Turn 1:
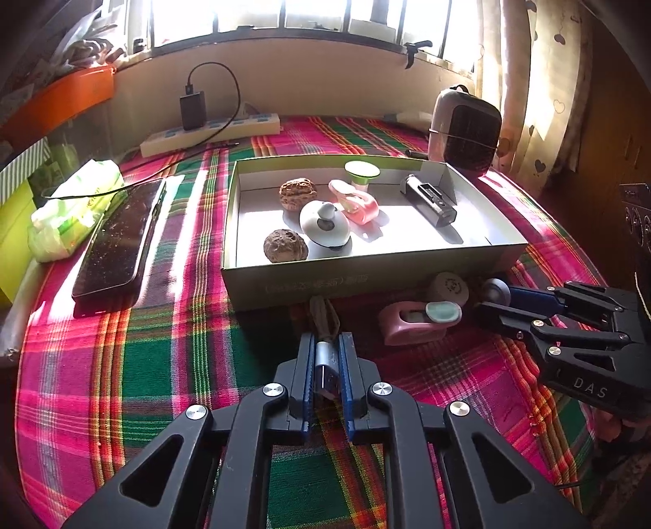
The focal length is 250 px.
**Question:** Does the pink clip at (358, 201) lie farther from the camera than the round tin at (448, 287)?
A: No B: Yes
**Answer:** B

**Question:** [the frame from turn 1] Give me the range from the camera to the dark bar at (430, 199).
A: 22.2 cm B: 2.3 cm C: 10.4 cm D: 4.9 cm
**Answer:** A

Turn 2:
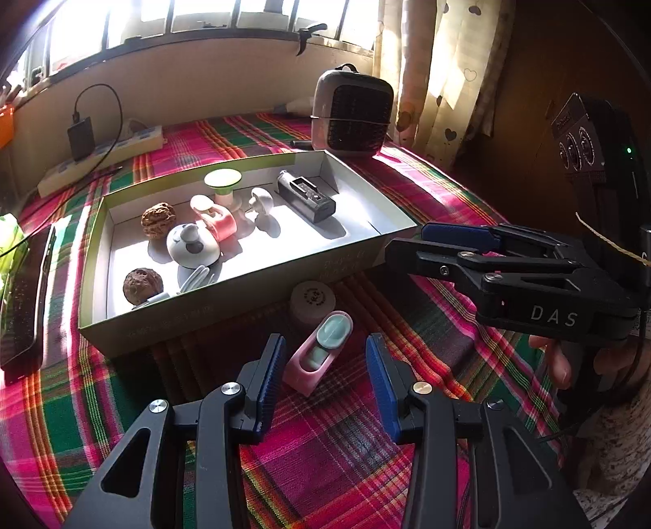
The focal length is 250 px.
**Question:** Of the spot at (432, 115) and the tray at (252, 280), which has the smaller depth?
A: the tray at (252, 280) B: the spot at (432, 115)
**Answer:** A

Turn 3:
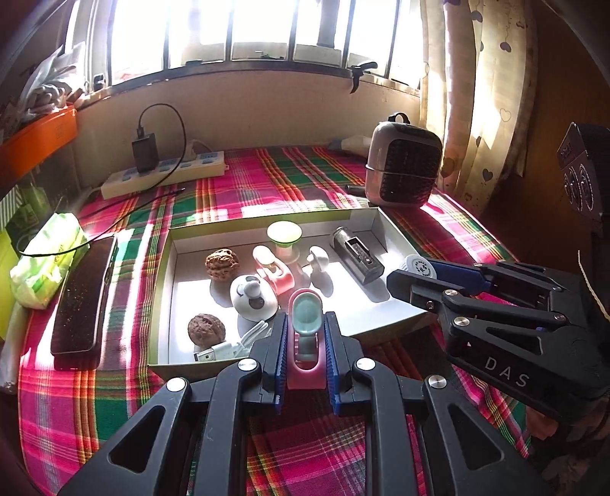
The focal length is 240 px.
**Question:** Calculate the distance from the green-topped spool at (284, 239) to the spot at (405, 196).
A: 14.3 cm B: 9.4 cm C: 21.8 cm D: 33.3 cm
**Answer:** C

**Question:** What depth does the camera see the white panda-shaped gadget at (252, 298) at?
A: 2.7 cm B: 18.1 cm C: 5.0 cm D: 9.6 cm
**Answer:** B

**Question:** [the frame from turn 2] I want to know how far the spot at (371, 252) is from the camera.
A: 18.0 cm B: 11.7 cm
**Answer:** A

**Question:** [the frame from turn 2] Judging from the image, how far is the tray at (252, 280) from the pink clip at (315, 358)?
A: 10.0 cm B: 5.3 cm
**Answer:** B

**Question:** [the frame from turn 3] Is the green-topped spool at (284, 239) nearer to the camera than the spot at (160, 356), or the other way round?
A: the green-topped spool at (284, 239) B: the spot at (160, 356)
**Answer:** B

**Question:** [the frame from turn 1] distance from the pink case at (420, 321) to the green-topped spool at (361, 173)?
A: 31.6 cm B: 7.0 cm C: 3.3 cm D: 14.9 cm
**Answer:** D

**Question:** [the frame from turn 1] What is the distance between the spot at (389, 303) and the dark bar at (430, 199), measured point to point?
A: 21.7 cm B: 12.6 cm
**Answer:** B

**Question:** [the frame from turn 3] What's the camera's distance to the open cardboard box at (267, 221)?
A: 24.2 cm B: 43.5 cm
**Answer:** A

